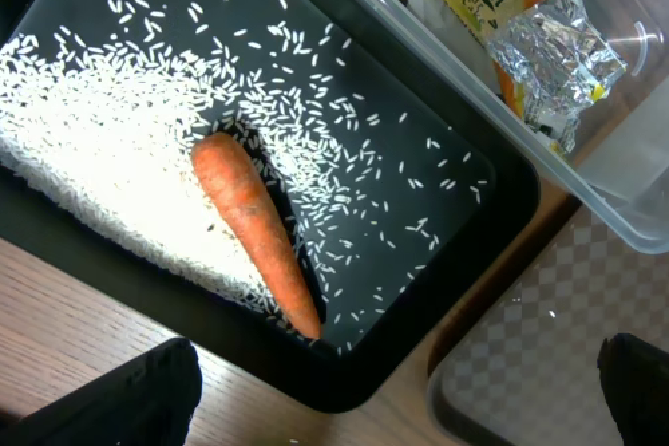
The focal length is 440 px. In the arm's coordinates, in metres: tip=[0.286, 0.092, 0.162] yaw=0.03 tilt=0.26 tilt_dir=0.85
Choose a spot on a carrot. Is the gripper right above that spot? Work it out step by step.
Carrot: at (225, 170)
Going straight down, the gripper lands at: (344, 186)
Gap right in the image ~ -0.061 m
Gap up in the image ~ 0.016 m
Image right, in the arm's axes = (cos(yaw), sin(yaw)) = (cos(0.03), sin(0.03)) = (1.000, 0.030)
Image up, in the arm's axes = (-sin(yaw), cos(yaw)) = (-0.030, 1.000)
Move = gap right * image right + gap up * image up = -0.061 * (1.000, 0.030) + 0.016 * (-0.030, 1.000) = (-0.061, 0.014) m
Goal = tip + move = (0.286, 0.092) + (-0.061, 0.014) = (0.225, 0.106) m
Length of the move = sqrt((-0.061)**2 + 0.014**2) = 0.063 m
Lined up (within 0.02 m)? 0.063 >= 0.02, so no
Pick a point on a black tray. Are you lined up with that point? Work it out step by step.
Black tray: at (332, 383)
Going straight down, the gripper lands at: (344, 186)
Gap right in the image ~ -0.011 m
Gap up in the image ~ -0.125 m
Image right, in the arm's axes = (cos(yaw), sin(yaw)) = (cos(0.03), sin(0.03)) = (1.000, 0.030)
Image up, in the arm's axes = (-sin(yaw), cos(yaw)) = (-0.030, 1.000)
Move = gap right * image right + gap up * image up = -0.011 * (1.000, 0.030) + (-0.125) * (-0.030, 1.000) = (-0.007, -0.125) m
Goal = tip + move = (0.286, 0.092) + (-0.007, -0.125) = (0.279, -0.033) m
Length of the move = sqrt((-0.007)**2 + (-0.125)**2) = 0.125 m
Lined up (within 0.02 m)? 0.125 >= 0.02, so no
